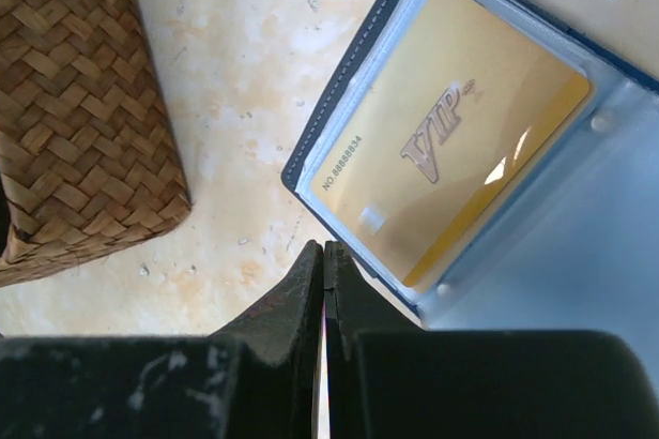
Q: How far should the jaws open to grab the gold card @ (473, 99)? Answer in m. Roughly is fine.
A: Around 0.05 m.
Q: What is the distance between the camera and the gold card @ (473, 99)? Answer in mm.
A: Around 138 mm.
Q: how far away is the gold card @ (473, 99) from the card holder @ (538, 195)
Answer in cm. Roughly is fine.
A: Around 3 cm.
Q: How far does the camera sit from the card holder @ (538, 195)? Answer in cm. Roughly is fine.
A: Around 13 cm.
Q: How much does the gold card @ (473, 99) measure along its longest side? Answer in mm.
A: Around 85 mm.
